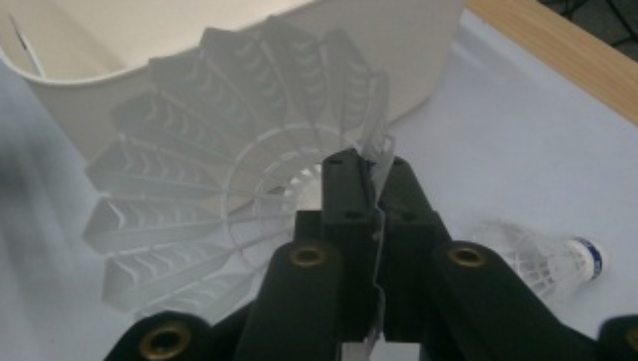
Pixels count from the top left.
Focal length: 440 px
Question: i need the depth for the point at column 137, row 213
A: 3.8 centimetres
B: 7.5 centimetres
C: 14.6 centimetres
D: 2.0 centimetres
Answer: C

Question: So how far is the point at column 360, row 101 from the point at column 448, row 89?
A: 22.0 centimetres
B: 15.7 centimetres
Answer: A

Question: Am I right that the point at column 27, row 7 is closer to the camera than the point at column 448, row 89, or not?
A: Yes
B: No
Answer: A

